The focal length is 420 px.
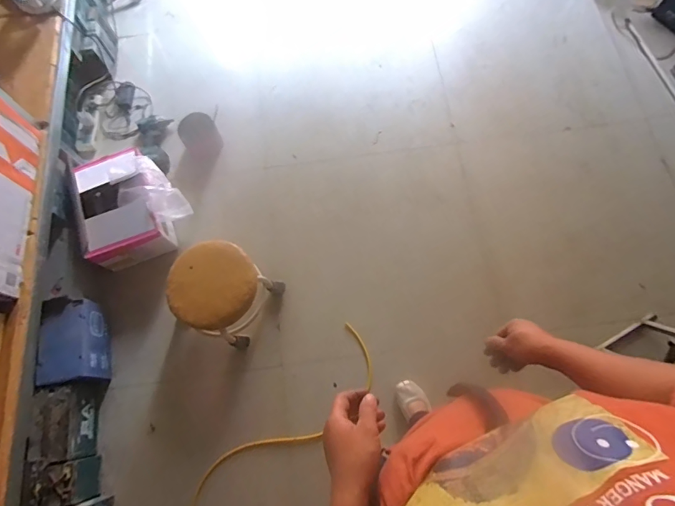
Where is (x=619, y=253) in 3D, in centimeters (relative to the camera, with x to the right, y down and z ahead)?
(102.5, 0.3, 153.4)

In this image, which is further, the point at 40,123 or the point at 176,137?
the point at 176,137

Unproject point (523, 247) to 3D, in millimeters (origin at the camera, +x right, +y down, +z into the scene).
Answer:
(706, -23, 1607)

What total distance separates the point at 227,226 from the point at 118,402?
2.329 feet

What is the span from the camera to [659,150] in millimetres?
1684

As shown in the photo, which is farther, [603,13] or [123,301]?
[603,13]

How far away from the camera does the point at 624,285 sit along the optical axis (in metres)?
1.50

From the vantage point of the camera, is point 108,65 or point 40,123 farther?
point 108,65

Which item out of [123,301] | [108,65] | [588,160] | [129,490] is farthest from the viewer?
[108,65]

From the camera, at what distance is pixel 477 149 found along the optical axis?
172.4 cm

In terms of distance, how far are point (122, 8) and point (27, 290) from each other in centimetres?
148.7

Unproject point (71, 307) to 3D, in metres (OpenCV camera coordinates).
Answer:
(-0.851, 0.175, 1.355)

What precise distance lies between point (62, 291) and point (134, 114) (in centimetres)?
86.4

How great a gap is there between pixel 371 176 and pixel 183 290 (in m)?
0.86

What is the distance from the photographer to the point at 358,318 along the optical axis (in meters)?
1.54

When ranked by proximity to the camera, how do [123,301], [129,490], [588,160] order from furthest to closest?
[588,160] > [123,301] > [129,490]

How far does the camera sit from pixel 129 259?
1535mm

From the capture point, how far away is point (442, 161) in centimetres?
172.0

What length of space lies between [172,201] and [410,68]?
1123 mm

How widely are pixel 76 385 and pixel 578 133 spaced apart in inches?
80.24

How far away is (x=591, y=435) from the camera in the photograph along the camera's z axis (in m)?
0.29

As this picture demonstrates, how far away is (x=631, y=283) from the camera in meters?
1.50

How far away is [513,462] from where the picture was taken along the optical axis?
307mm
